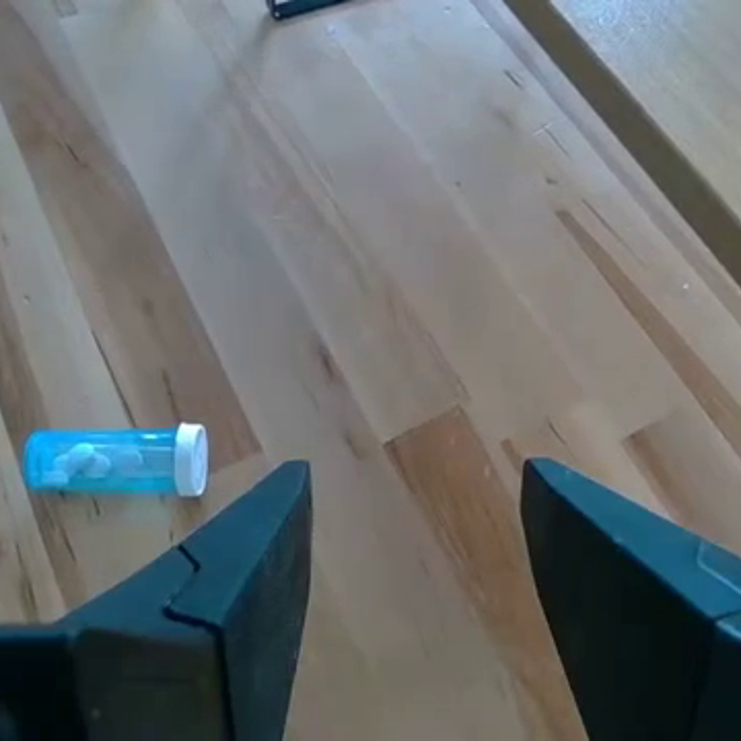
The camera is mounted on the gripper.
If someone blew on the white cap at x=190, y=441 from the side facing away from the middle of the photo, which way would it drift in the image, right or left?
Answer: Right
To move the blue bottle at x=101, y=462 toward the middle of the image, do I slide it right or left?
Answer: Right
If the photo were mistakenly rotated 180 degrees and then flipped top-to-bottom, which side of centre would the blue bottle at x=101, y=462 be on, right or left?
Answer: Right
